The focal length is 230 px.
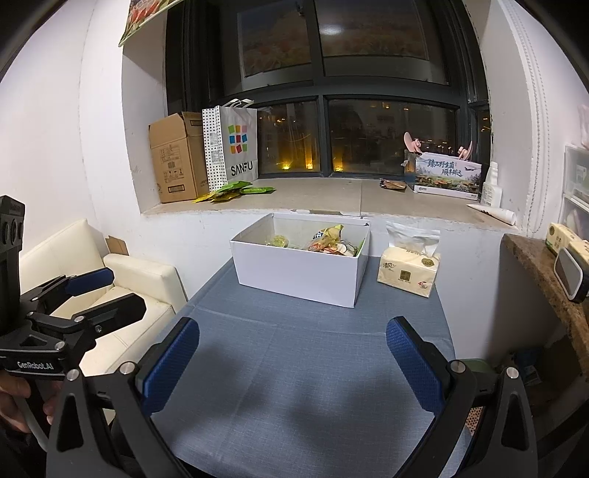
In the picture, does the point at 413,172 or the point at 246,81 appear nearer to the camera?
the point at 413,172

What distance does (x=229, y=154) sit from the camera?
89.3 centimetres

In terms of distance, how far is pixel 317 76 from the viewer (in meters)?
0.807

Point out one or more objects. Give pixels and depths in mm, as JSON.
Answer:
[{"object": "white open box", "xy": [298, 274], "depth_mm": 445}, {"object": "blue-grey table", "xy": [306, 353], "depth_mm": 347}, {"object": "tissue pack", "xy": [409, 270], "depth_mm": 428}]

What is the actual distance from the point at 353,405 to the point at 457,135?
3.774 ft

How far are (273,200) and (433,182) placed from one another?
1.978ft

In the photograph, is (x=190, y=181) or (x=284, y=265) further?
(x=190, y=181)

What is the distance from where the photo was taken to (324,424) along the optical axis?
233 millimetres

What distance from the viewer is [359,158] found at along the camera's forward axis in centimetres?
97.9

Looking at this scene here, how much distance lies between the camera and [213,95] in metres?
1.094

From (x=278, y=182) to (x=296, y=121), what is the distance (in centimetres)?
34.0

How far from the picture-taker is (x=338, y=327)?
39.3 centimetres

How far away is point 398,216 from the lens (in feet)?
1.753

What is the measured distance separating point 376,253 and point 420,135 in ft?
2.293

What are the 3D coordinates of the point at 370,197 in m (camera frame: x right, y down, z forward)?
(0.263, -0.186, 0.690)

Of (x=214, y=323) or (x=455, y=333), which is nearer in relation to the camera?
(x=214, y=323)

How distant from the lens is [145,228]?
2.804ft

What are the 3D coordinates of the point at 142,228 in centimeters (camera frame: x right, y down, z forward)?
(-67.3, -11.7, 86.7)
